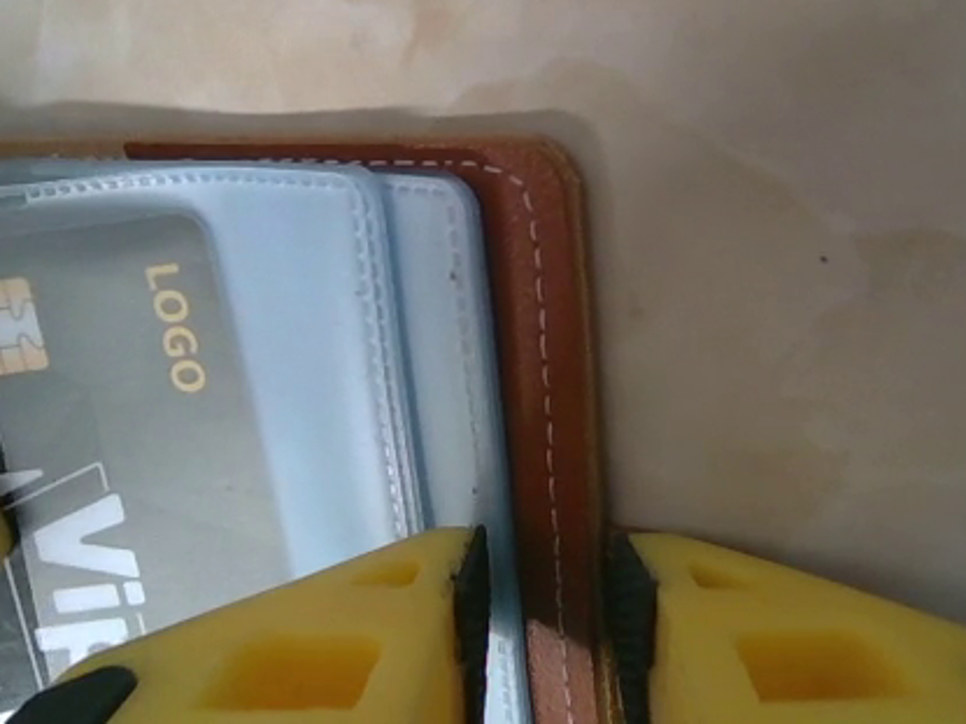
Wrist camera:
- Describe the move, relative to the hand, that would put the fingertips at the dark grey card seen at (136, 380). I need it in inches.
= left: 1.9, then up: 0.4, then forward: 0.7
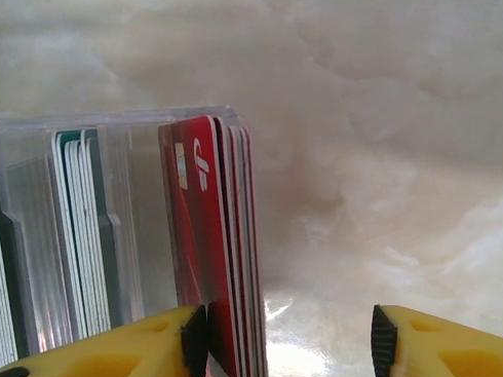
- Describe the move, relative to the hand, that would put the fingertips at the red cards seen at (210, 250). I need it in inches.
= left: 0.7, then up: 0.7, then forward: 0.2
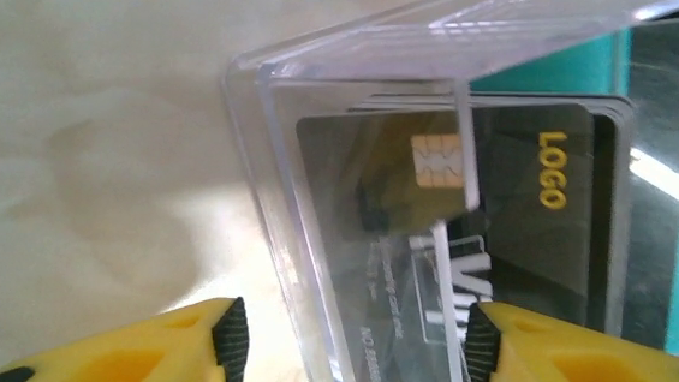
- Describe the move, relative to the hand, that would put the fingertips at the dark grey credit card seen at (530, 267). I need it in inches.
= right: 1.4, then up: 0.4, then forward: 0.2
